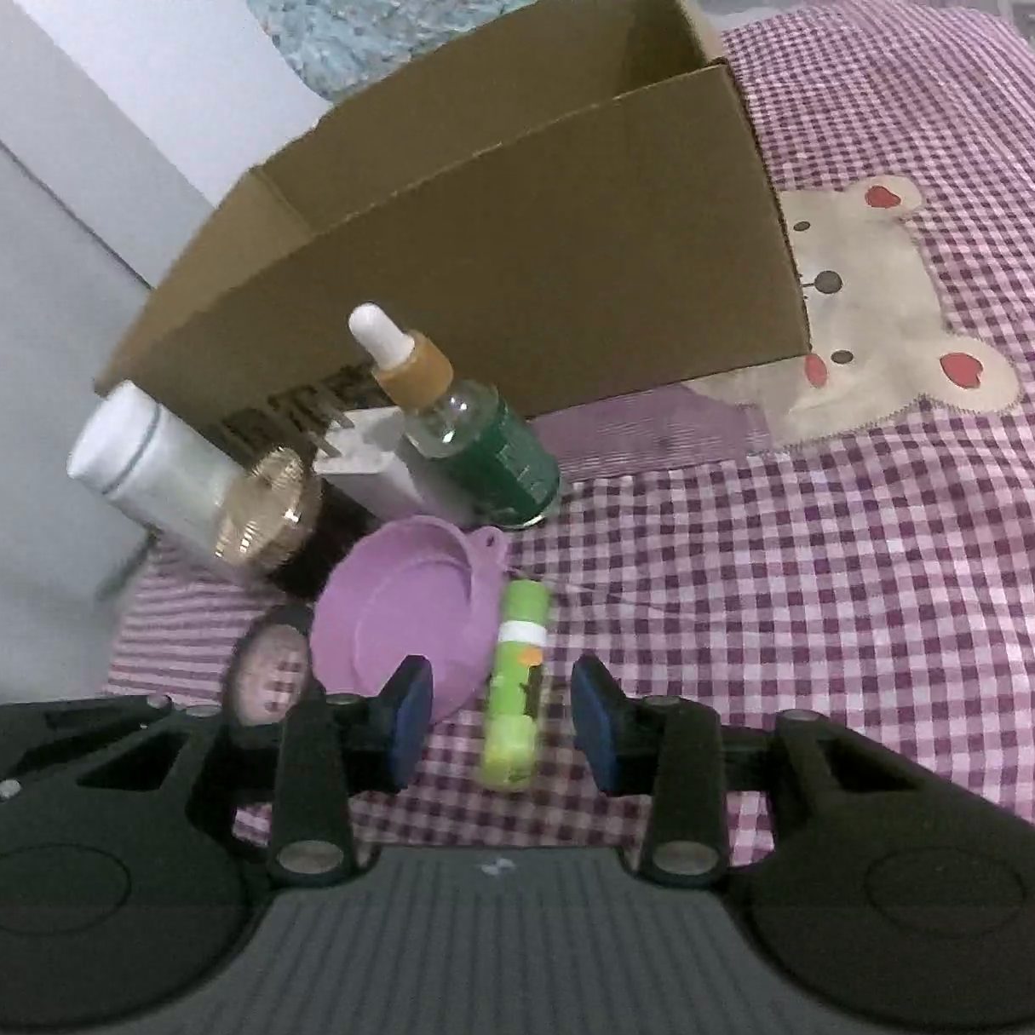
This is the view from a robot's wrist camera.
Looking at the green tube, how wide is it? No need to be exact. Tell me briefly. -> 16 mm
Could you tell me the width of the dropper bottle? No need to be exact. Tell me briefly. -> Just about 30 mm.
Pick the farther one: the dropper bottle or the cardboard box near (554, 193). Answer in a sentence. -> It would be the dropper bottle.
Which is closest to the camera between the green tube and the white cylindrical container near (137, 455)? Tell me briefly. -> The green tube.
